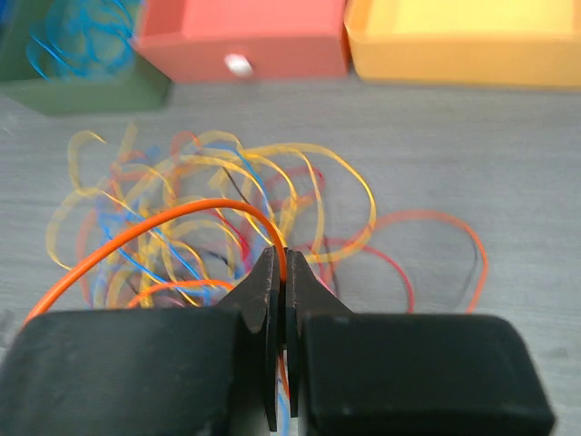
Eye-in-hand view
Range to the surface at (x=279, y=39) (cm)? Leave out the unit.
27.2
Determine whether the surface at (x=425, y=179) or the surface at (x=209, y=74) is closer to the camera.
surface at (x=425, y=179)
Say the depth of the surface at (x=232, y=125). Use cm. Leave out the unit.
33.6
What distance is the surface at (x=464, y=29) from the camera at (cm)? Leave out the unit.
29.5
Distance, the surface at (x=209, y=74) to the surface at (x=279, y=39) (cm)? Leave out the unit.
9.8
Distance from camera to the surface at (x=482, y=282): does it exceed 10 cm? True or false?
True.
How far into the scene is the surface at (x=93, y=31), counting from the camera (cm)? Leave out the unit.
42.1
